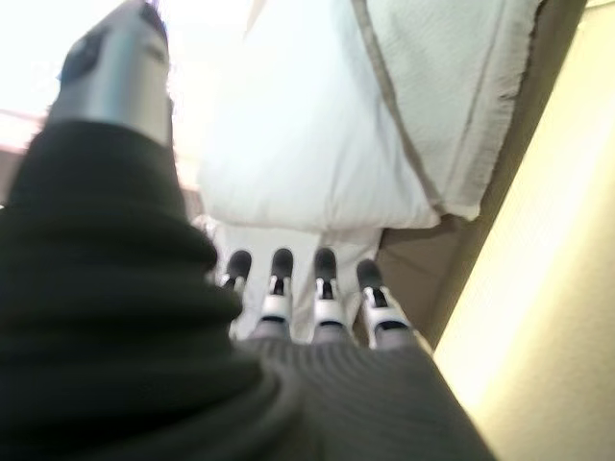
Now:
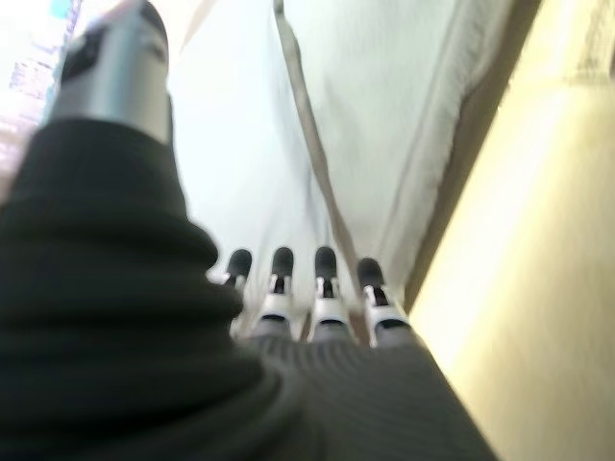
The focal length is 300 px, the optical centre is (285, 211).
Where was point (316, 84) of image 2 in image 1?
[382, 18]
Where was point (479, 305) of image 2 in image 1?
[562, 229]
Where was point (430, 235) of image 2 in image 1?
[505, 153]
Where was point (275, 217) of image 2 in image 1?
[346, 146]
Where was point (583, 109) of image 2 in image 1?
out of view
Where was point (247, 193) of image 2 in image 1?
[319, 130]
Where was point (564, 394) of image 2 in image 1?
out of view
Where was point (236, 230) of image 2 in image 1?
[311, 164]
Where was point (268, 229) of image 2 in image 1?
[340, 157]
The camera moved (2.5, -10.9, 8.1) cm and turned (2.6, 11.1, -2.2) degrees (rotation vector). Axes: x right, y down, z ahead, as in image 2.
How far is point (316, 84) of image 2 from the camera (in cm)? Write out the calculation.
Match in image 1: (382, 18)
Lens distortion: too large to triangulate
Depth by eye ≈ 59.5 cm
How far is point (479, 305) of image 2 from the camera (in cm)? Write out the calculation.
Match in image 1: (562, 229)
Lens distortion: too large to triangulate
Depth by eye ≈ 63.6 cm
